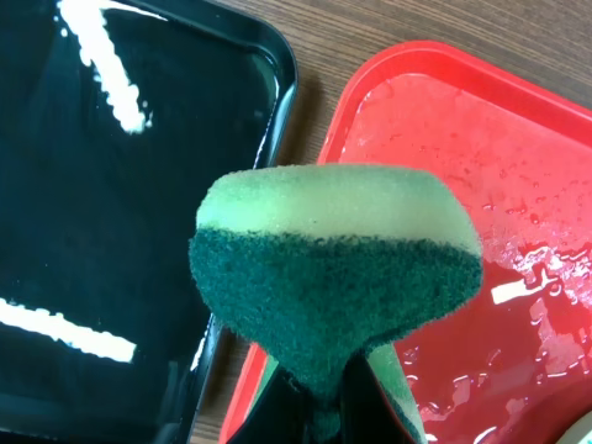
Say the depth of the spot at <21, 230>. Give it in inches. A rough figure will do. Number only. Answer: 9
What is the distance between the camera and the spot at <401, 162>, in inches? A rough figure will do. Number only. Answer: 9
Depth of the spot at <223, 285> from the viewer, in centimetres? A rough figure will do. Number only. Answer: 8
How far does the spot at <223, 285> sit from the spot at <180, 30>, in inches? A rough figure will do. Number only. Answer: 7
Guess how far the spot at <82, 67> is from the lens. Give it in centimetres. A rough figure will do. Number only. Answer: 21
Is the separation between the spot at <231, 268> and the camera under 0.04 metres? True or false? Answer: False
